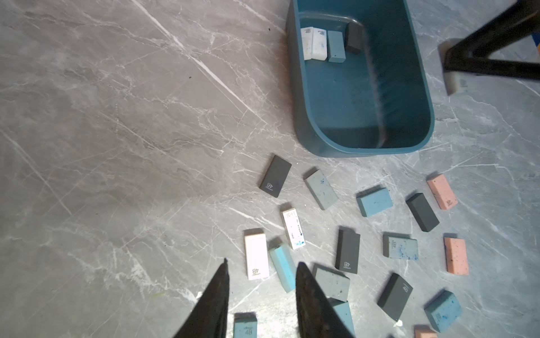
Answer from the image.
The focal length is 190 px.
In the gripper's forward direction, the gap from the tips to the light blue eraser at x=375, y=202 measures 14 cm.
In the gripper's forward direction, the gap from the tips to the dark grey eraser at x=347, y=237 measures 11 cm.
In the gripper's forward direction, the gap from the tips to the white eraser at x=256, y=241 measures 10 cm.
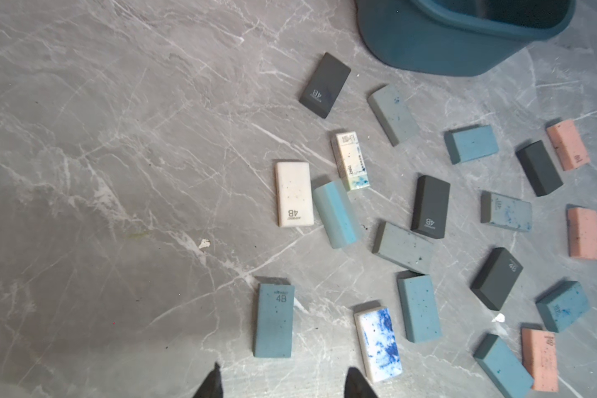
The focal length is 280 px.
In the gripper's forward direction, the gap from the tips to the dark teal storage box at x=423, y=30 measures 17 cm.
In the gripper's forward direction, the gap from the tips to the small printed box at x=351, y=167 measures 15 cm.
In the gripper's forward direction, the gap from the tips to the light blue eraser at x=417, y=300 measures 10 cm.
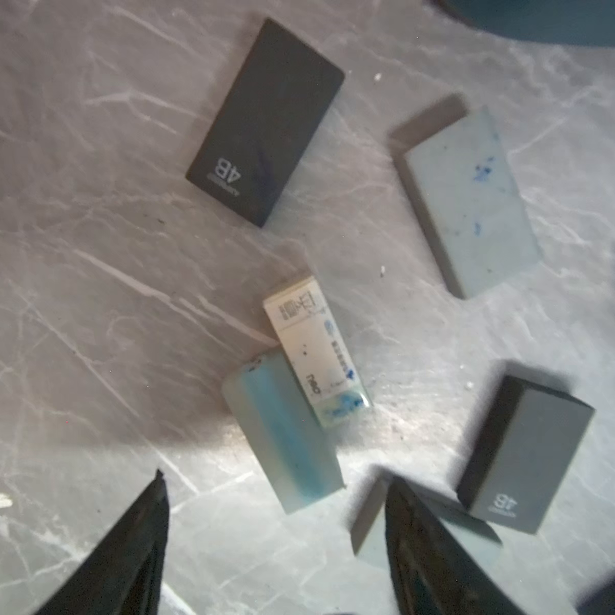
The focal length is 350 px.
In the gripper's forward direction, the gap from the tips to the dark eraser at x=282, y=93 measures 4 cm.
